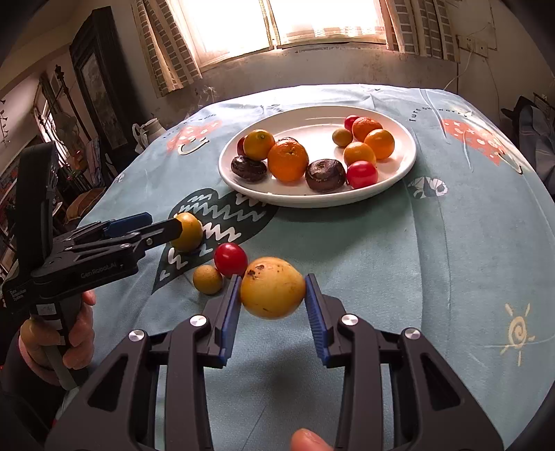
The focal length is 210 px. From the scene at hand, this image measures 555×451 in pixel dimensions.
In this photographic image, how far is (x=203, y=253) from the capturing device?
0.685ft

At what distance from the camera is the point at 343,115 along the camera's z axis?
0.309 metres

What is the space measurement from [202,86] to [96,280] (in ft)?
4.352

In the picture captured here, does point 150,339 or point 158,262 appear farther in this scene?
point 158,262

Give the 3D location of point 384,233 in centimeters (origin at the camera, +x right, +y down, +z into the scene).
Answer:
(9.0, 0.6, 15.9)

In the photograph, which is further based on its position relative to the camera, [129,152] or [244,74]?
[129,152]

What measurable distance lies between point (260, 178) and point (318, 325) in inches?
7.76

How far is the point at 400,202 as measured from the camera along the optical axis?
0.175 meters

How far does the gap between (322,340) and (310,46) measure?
1.128 meters

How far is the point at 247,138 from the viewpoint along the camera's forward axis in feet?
0.755

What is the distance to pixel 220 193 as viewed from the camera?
0.260m

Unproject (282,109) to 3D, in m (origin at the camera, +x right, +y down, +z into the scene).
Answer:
(0.017, -0.241, 0.393)

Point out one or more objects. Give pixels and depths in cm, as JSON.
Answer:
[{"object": "spotted yellow fruit", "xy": [273, 288], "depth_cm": 10.2}, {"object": "white oval plate", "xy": [398, 173], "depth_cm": 16.7}, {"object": "red tomato", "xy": [230, 259], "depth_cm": 17.0}, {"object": "small tan fruit", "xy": [207, 279], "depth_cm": 16.5}]

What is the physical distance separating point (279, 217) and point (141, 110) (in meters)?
1.675

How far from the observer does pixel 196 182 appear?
0.305 meters

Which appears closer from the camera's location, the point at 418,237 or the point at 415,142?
the point at 418,237

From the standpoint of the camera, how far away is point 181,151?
0.391 metres

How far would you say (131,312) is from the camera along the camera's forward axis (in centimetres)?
17.5
